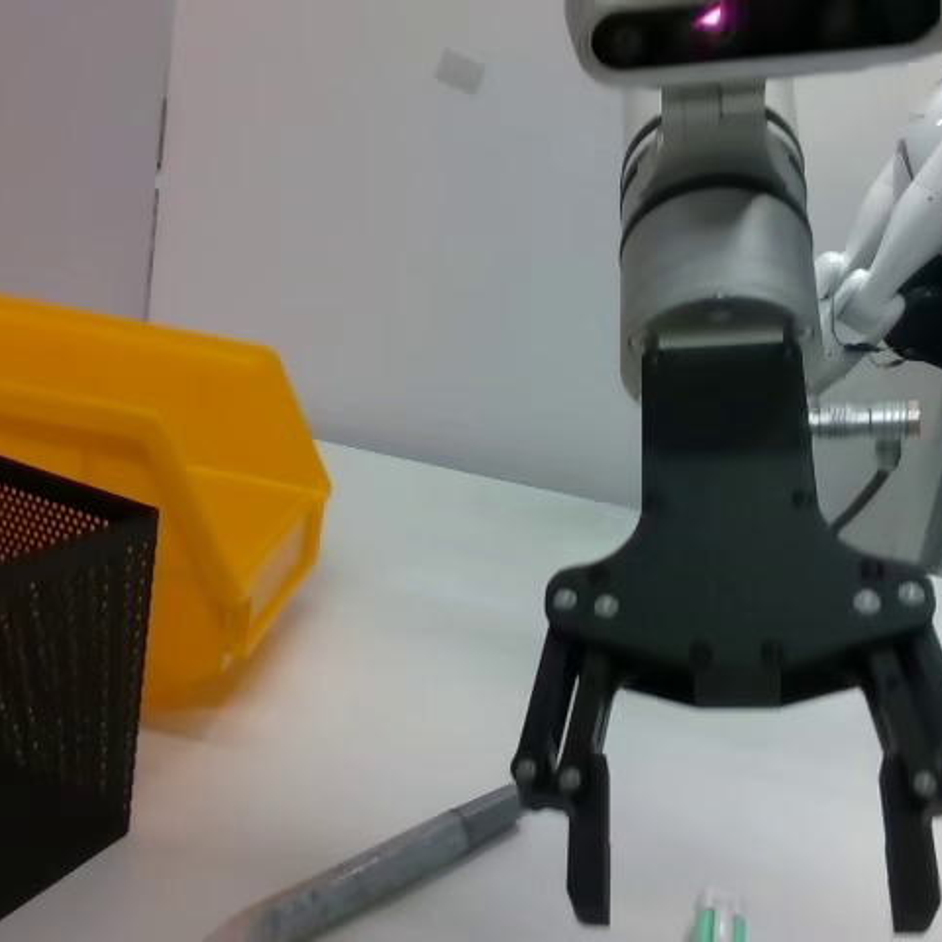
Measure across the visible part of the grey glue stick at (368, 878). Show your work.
Physical size ≈ 1.6 cm
Opposite edges: (357, 856), (380, 903)
Size in pixels = √((380 − 357)² + (903 − 856)²) = 52 px
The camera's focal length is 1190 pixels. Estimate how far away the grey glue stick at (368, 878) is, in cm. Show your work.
Depth = focal length × physical size / size in pixels = 1190 × 1.6 / 52 = 36.6 cm
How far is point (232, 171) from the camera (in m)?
0.816
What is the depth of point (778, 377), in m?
0.297
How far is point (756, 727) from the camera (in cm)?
52.8
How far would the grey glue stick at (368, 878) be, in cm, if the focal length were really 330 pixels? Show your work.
Depth = focal length × physical size / size in pixels = 330 × 1.6 / 52 = 10.2 cm
